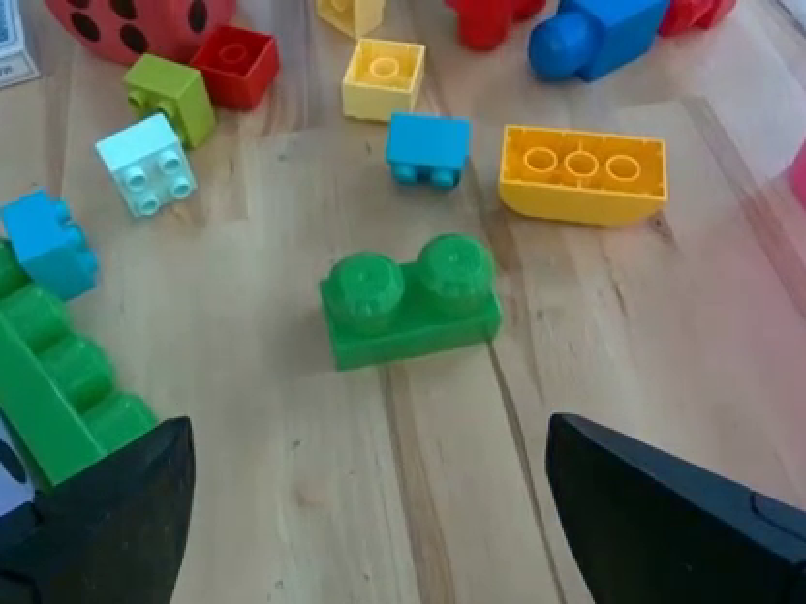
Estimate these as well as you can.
Q: How much jaw opening does the block near <417, 308> require? Measure in cm. Digits only.
A: 3.4
Q: I need the length of the block near <417, 308>. Measure in cm. Digits only.
A: 5.9
Q: Which is the far one, the block near <417, 308> or the green brick near <163, 84>?
A: green brick
Q: how far apart the block near <417, 308> and the green brick near <163, 84>
Measure in cm. Digits only.
A: 15.7
